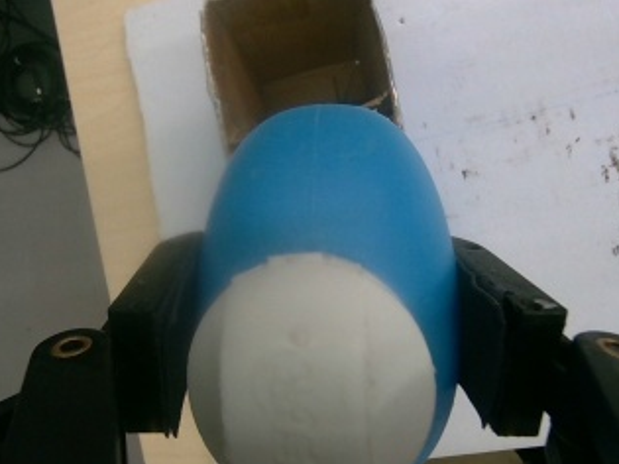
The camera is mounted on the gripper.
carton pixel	(289, 52)
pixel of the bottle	(329, 213)
